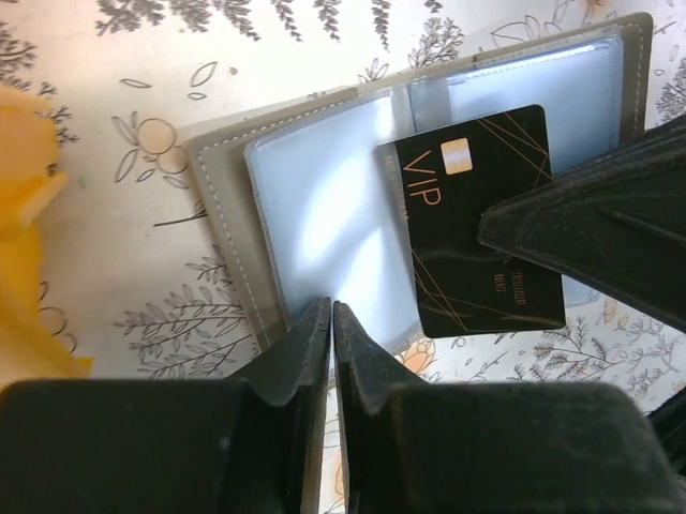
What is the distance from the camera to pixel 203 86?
118 mm

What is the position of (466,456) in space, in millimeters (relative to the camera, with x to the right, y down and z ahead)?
(10, 14, 31)

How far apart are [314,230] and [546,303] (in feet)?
0.29

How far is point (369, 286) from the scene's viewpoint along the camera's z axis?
0.522ft

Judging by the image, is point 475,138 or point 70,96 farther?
point 475,138

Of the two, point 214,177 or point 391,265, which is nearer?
point 214,177

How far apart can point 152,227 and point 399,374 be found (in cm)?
8.4

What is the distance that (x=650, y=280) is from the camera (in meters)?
0.12

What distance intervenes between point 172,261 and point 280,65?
0.07m

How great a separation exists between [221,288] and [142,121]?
55mm

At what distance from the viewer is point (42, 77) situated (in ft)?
0.34

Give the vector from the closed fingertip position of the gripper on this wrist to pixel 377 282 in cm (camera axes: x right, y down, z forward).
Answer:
(1.8, -1.0, 1.1)

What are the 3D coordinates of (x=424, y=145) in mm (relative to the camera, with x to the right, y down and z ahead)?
(30, -39, 141)

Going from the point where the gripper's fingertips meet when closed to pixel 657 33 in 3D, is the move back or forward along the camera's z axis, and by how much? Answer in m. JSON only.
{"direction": "forward", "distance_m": 0.040}

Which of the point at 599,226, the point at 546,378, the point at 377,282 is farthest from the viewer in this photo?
the point at 546,378

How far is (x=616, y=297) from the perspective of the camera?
12.9 centimetres

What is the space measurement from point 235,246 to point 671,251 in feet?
0.42

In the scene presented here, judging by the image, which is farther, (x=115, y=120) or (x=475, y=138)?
(x=475, y=138)

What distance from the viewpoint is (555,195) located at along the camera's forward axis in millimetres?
128

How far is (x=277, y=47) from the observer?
0.404ft

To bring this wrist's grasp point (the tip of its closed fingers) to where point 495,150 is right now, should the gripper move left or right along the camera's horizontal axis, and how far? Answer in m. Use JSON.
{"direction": "right", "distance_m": 0.053}

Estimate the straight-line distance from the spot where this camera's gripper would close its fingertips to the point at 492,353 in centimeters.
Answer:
10.1

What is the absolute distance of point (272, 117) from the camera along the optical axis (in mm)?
128

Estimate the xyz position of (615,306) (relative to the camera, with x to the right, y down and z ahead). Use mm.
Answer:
(163, 27, 241)

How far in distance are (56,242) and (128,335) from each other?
0.03 meters

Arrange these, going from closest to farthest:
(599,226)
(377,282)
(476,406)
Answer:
1. (476,406)
2. (599,226)
3. (377,282)

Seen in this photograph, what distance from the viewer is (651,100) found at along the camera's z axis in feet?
0.66
